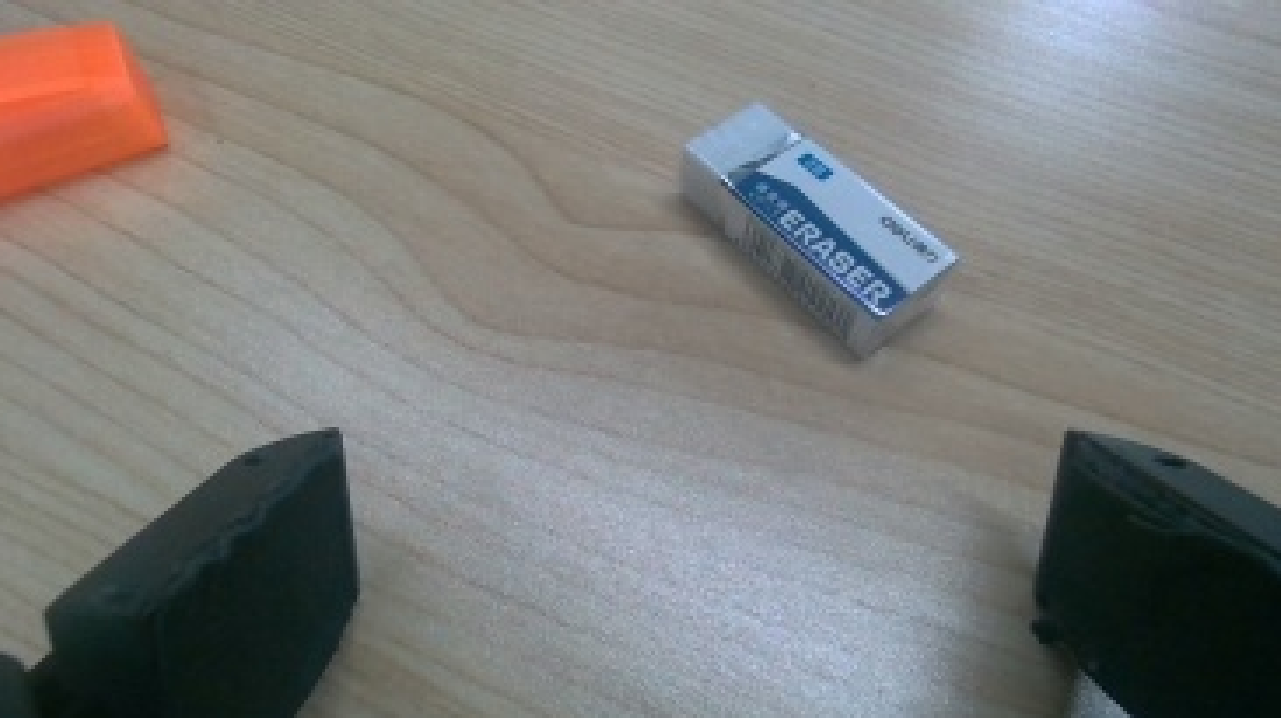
**Suppose the eraser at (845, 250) gets flicked horizontally so it leaves the picture as soon as possible. Does it go right or left?**
right

**Taking min over x of the image's centre point and the eraser, which would be picked, the centre or the object?**
the centre

